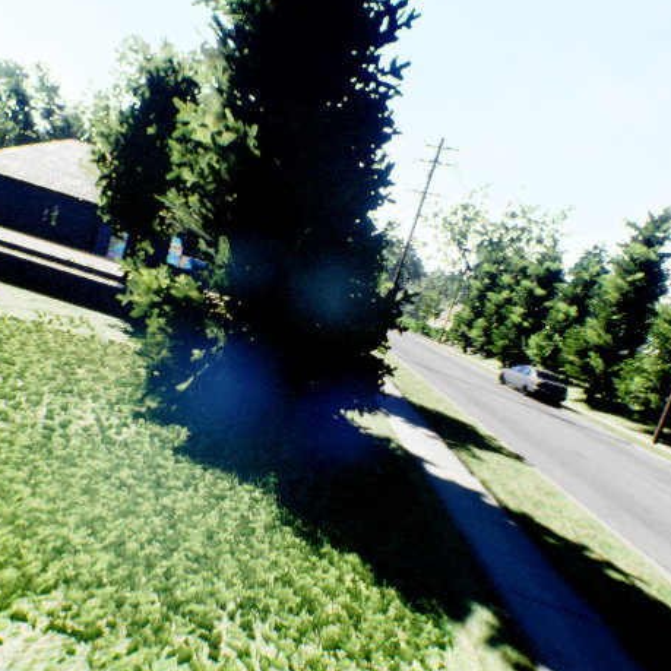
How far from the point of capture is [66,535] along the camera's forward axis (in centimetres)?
333

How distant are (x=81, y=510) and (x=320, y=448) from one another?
4.06 m

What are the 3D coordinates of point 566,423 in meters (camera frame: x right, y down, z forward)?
(9.57, 3.69, 21.00)

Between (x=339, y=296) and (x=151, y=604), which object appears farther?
(x=339, y=296)

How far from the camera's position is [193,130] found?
771 cm

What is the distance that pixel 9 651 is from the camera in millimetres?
2411

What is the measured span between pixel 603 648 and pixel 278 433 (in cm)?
460

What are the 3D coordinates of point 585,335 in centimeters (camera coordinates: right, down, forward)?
(1577, -1, 3205)

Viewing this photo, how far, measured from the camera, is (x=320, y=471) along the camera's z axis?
6.45 m

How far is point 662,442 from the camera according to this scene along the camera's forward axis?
25263 mm

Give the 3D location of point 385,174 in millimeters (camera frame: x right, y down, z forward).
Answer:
(750, -2571, 7602)

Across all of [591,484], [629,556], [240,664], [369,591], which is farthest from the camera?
[591,484]

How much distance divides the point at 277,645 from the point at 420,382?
15471 millimetres

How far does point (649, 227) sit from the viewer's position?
30025 millimetres

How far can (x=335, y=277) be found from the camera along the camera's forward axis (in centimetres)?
745

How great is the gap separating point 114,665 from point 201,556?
1182mm

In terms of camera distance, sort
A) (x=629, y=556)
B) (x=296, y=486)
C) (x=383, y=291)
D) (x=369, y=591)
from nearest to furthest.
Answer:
(x=369, y=591) → (x=296, y=486) → (x=629, y=556) → (x=383, y=291)

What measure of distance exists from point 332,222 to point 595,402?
29.6 meters

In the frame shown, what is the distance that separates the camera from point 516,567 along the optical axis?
5460 millimetres

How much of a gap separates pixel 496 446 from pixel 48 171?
114 ft

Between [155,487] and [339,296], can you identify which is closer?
[155,487]

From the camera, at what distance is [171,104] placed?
1293 centimetres

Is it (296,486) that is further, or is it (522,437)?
(522,437)
